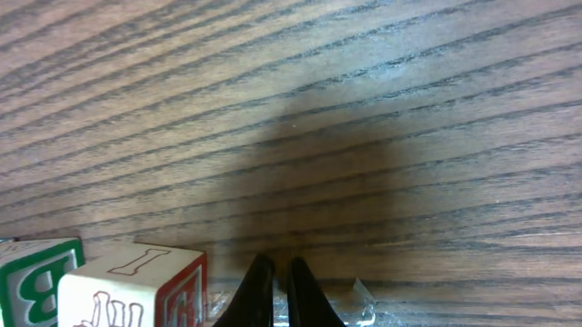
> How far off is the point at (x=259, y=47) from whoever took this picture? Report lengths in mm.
97 millimetres
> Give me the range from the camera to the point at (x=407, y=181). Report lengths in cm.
9.1 centimetres
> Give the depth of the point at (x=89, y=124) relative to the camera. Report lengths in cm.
11.1 centimetres
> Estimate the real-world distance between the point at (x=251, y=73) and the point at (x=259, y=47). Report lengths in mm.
9 millimetres
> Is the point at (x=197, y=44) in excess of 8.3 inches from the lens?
no
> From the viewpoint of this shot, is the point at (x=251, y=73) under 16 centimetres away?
yes
